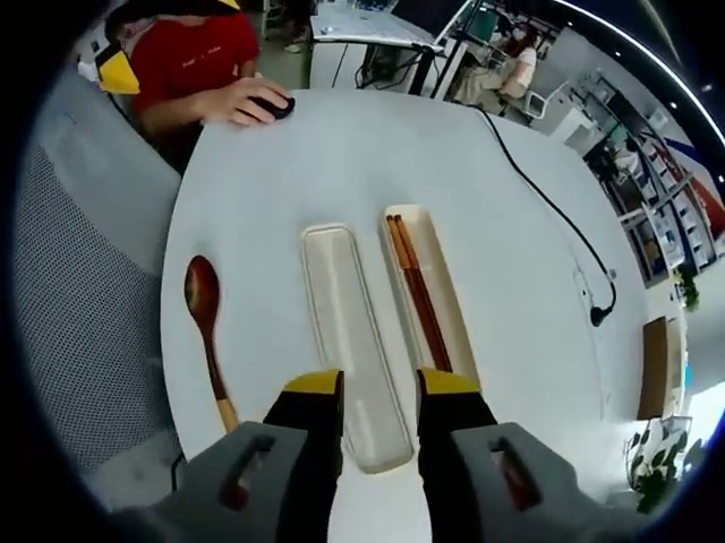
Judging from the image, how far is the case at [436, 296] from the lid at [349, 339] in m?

Around 0.093 metres

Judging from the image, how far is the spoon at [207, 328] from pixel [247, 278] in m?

Around 0.062 metres

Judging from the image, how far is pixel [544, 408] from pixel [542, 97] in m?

Around 2.432 metres

